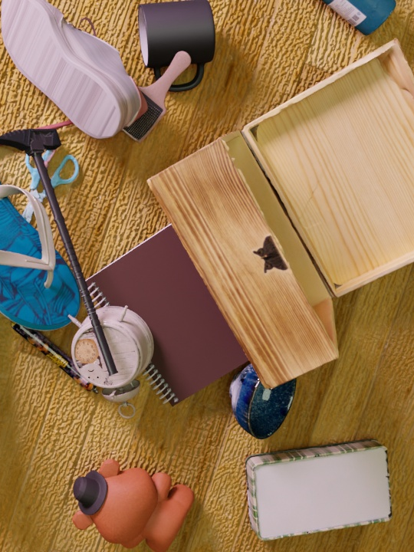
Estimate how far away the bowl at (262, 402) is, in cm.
96.3
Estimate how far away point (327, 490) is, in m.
0.98
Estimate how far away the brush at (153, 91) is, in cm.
90.8
